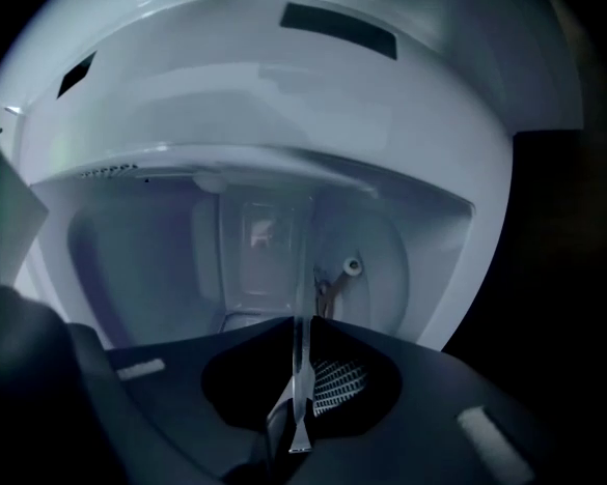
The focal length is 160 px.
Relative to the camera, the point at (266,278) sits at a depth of 35.0 cm.
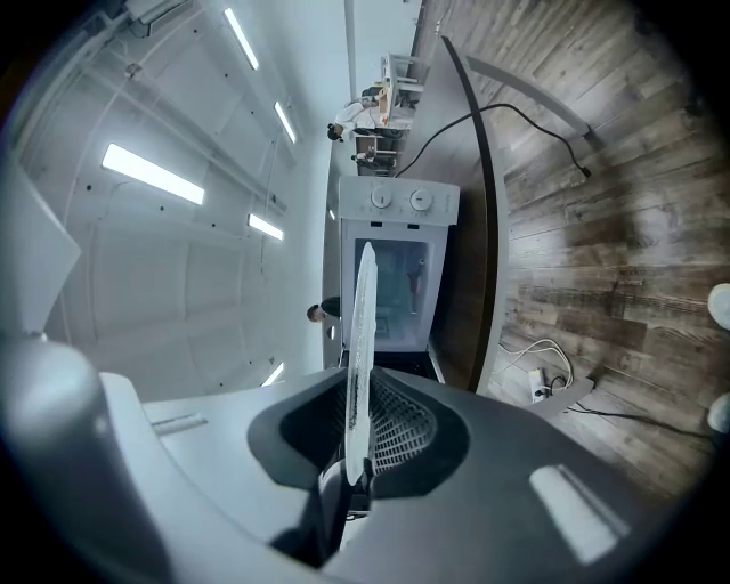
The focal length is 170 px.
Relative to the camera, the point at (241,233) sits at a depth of 327.1 cm.
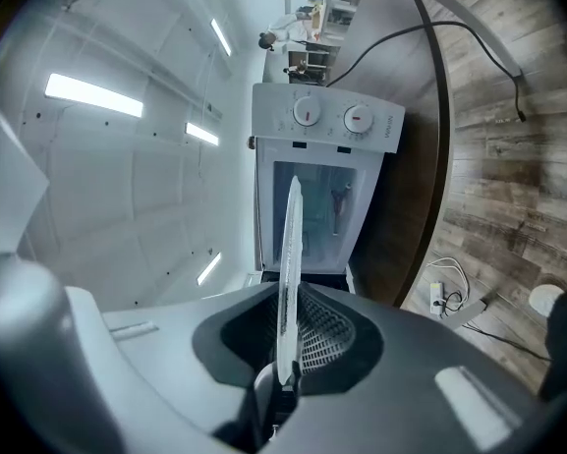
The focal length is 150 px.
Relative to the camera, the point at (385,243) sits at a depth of 26.0 cm.
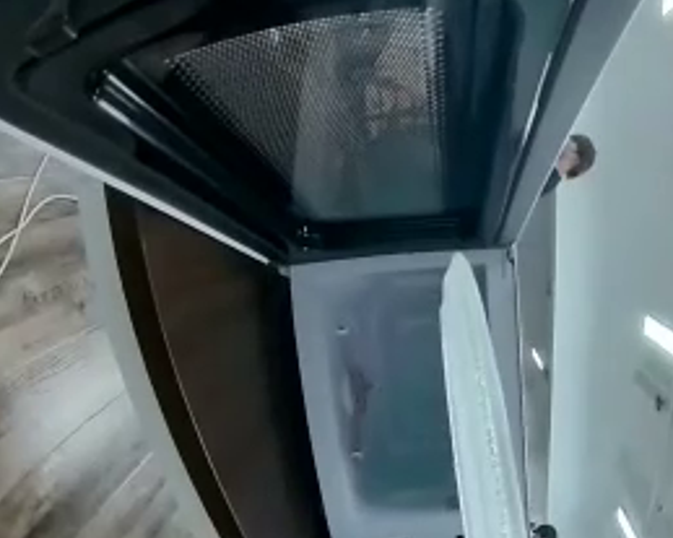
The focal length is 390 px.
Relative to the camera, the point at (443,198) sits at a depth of 32.8 cm.
